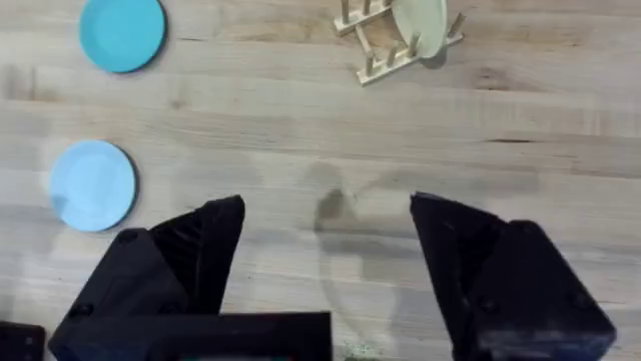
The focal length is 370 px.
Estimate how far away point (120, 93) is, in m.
0.470
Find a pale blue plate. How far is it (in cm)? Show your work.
Location: (92, 181)
Edges: (92, 140), (92, 231)
Span in pixels = 231 − 140 = 91 px
Physical span ≈ 11.4 cm
Distance from the camera = focal length × physical span ÷ span in pixels = 370 × 11.4 ÷ 91 = 46.4 cm
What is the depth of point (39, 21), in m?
0.485
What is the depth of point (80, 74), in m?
0.476
